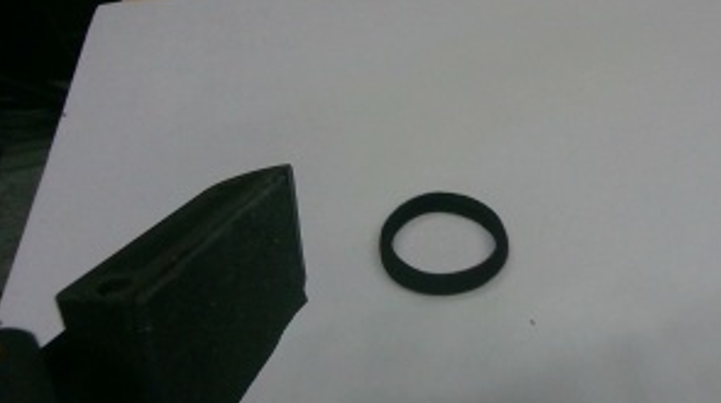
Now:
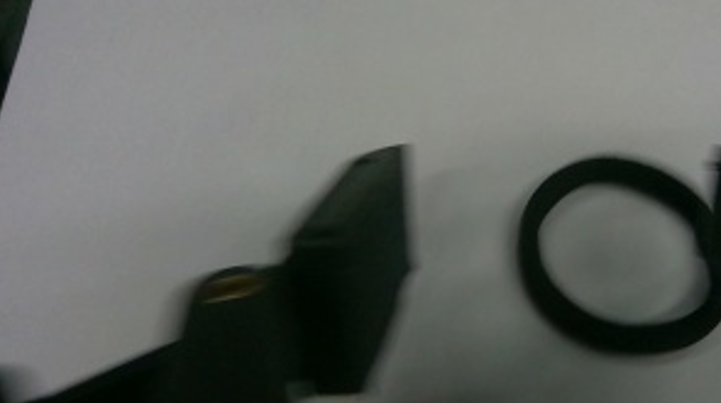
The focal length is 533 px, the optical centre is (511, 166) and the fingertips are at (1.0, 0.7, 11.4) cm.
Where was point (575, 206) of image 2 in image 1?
[416, 226]
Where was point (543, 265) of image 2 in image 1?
[394, 254]
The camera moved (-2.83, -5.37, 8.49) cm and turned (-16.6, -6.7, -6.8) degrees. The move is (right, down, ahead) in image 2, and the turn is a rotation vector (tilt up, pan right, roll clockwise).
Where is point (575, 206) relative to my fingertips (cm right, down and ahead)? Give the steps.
Same point in image 1: (416, 226)
Lens distortion: small
Corrected for the turn = (416, 226) rotated by (16.6, 6.7, 6.8) degrees = (482, 63)
Parallax in y = 63 - 206 = -143 px
Pixels from centre = 63 - 166 = -103 px
Depth = (focal length × move down - pixels from centre × move ahead) / parallax = (533 × (-5.37) - (-103) × 8.49) / (-143) = (-2862.21 - (-874.47)) / (-143) = -1987.74 / (-143) = 13.9 cm
Right of the camera = (x - centre x) × depth / focal length = (575 - 511) × 13.9 / 533 = 1.7 cm
Down from the camera = (y - centre y) × depth / focal length = (206 - 166) × 13.9 / 533 = 1.0 cm
Offset = (right, down, depth) - fingertips = (1.7, 1.0, 13.9) - (1.0, 0.7, 11.4) = (0.7, 0.3, 2.5) cm
Between the fingers? no
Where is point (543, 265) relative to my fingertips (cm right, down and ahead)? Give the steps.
Same point in image 1: (394, 254)
Lens distortion: small
Corrected for the turn = (394, 254) rotated by (16.6, 6.7, 6.8) degrees = (458, 88)
Parallax in y = 88 - 265 = -177 px
Pixels from centre = 88 - 166 = -78 px
Depth = (focal length × move down - pixels from centre × move ahead) / parallax = (533 × (-5.37) - (-78) × 8.49) / (-177) = (-2862.21 - (-662.22)) / (-177) = -2199.99 / (-177) = 12.4 cm
Right of the camera = (x - centre x) × depth / focal length = (543 - 511) × 12.4 / 533 = 0.7 cm
Down from the camera = (y - centre y) × depth / focal length = (265 - 166) × 12.4 / 533 = 2.3 cm
Offset = (right, down, depth) - fingertips = (0.7, 2.3, 12.4) - (1.0, 0.7, 11.4) = (-0.3, 1.6, 1.0) cm
Between the fingers? no
